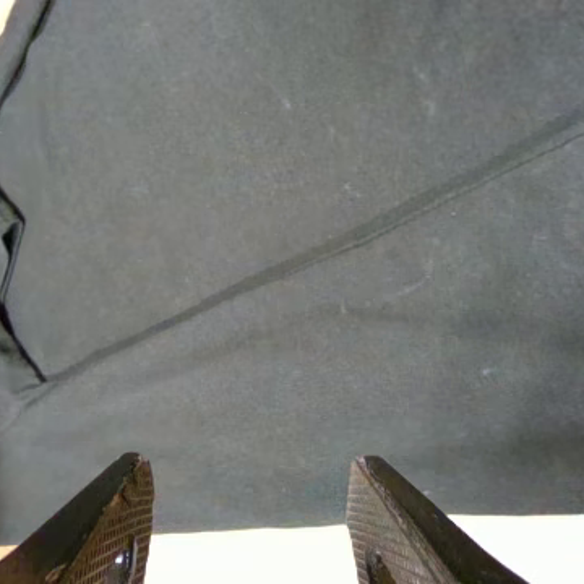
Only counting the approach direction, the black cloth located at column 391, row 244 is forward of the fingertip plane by 132 millimeters.
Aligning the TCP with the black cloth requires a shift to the right.
